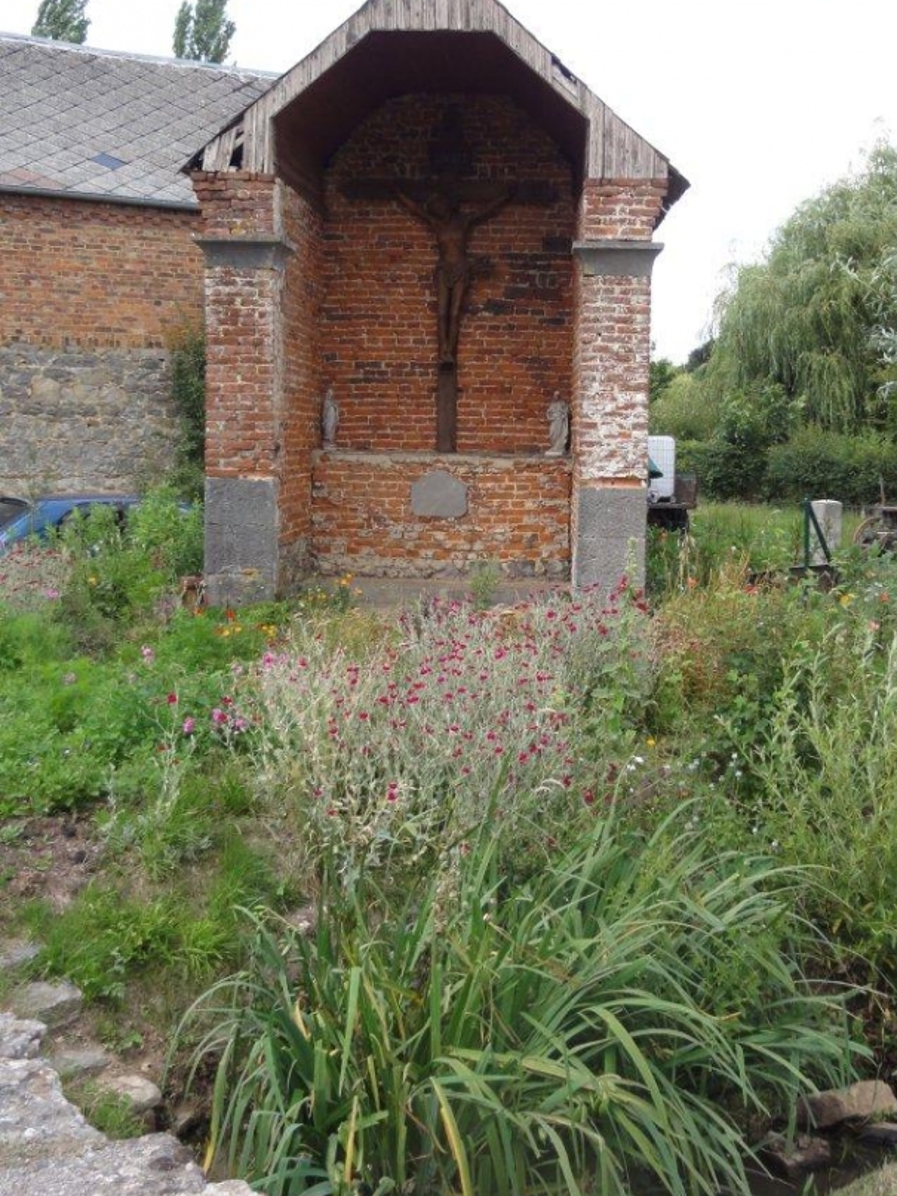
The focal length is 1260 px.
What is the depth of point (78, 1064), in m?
3.865
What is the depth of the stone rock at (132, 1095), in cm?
379.7
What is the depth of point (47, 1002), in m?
4.059
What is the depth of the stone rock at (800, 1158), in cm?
419.1
